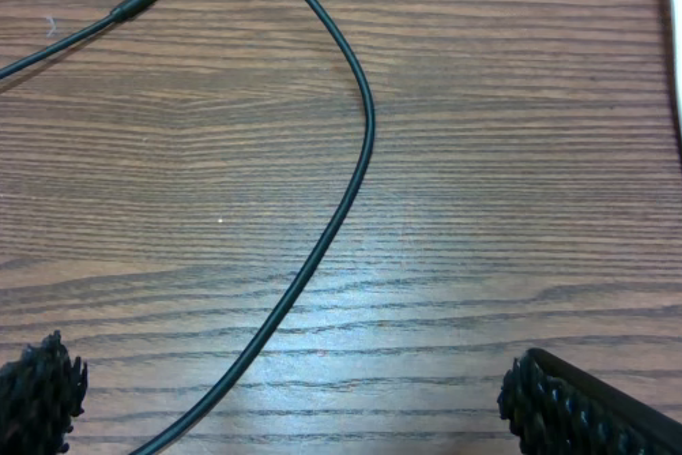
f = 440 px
The depth at the black connector located at (134, 6) is 260 mm.
The off-center distance of the black connector located at (134, 6) from the gripper centerline is 102 mm left.
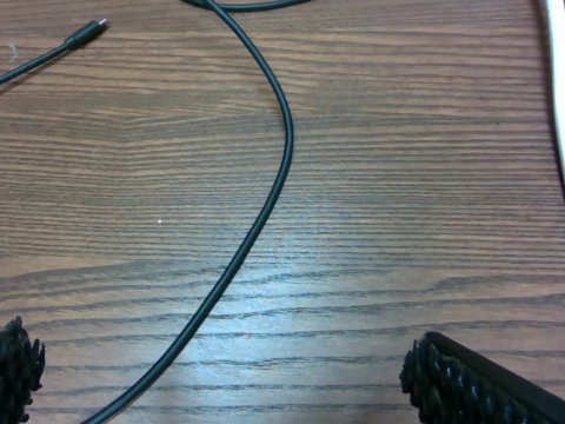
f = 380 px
The depth at the black connector located at (82, 37) is 260 mm.
The off-center distance of the black connector located at (82, 37) from the gripper centerline is 103 mm left.
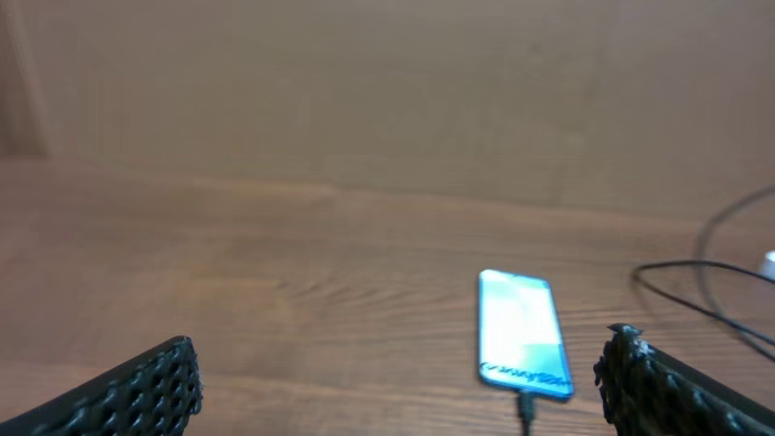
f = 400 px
The depth at the phone located at (523, 359) is 337 mm.
The off-center distance of the phone located at (523, 359) from the gripper centerline is 116 mm right.
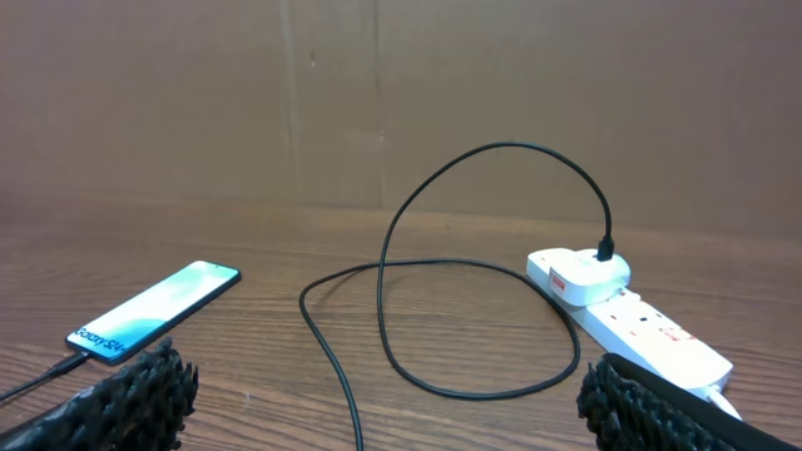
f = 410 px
The depth at the phone located at (123, 331) is 383 mm.
The off-center distance of the charger located at (585, 282) from the gripper centerline is 169 mm right.
